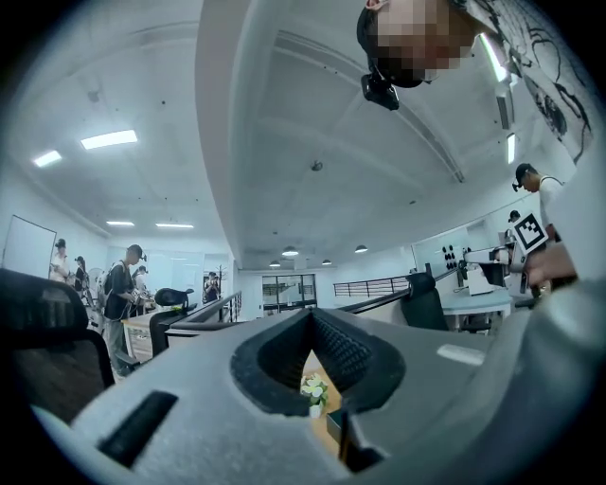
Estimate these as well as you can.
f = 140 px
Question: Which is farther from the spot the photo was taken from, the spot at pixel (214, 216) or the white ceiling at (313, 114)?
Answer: The spot at pixel (214, 216)

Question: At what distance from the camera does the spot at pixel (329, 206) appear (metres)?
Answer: 4.38 metres

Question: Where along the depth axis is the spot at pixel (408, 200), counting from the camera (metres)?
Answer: 4.35 metres

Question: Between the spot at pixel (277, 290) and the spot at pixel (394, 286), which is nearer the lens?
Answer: The spot at pixel (394, 286)

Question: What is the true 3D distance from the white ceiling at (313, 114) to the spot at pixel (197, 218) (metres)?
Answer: 4.82 metres

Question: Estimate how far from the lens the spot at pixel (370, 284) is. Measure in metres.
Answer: 6.05 metres

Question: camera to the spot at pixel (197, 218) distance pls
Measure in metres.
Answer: 4.29 metres

